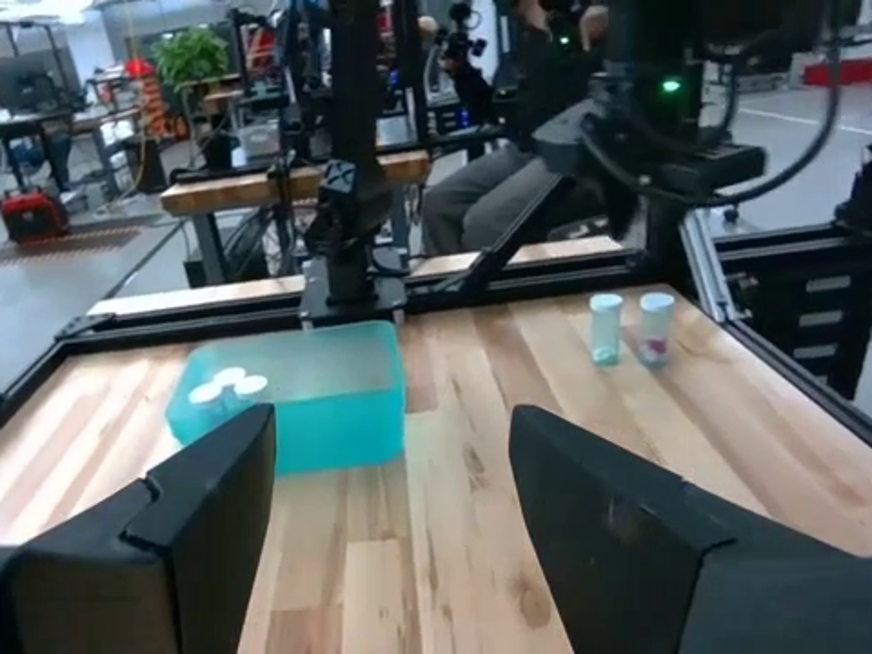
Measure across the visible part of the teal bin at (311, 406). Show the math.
Real size ≈ 18.4 cm
Opposite edges: (166, 416), (404, 389)
Size in the image = √((404 - 166)² + (416 - 389)²) = 240 px
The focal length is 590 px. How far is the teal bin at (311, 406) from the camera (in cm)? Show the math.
Distance = focal length × real size / size in the image = 590 × 18.4 / 240 = 45.2 cm
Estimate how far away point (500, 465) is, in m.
0.440
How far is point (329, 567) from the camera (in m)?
0.377
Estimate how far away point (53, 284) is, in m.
3.804
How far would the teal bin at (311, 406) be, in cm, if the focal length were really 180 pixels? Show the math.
Distance = focal length × real size / size in the image = 180 × 18.4 / 240 = 13.8 cm
